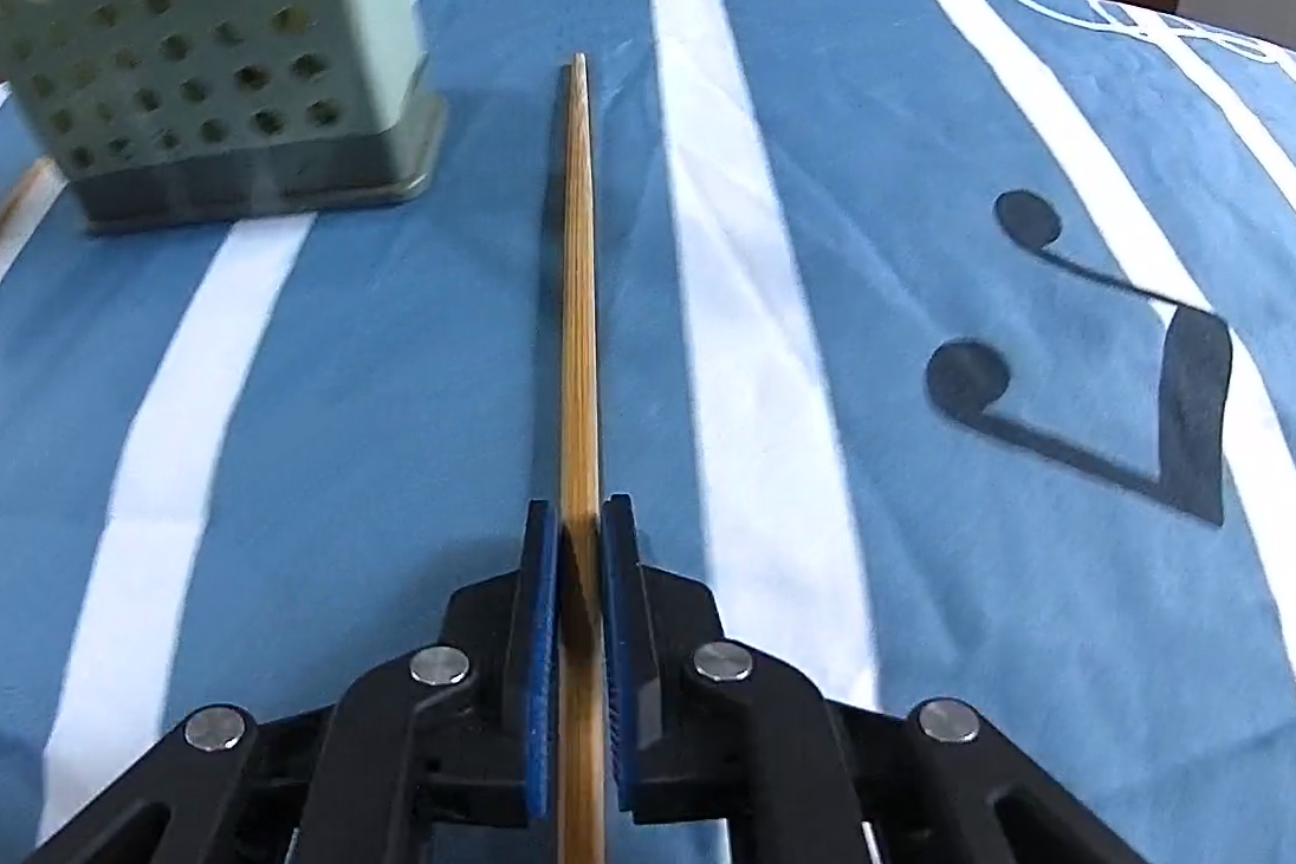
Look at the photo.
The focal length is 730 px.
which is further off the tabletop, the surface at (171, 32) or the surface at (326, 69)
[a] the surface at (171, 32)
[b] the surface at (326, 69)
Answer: a
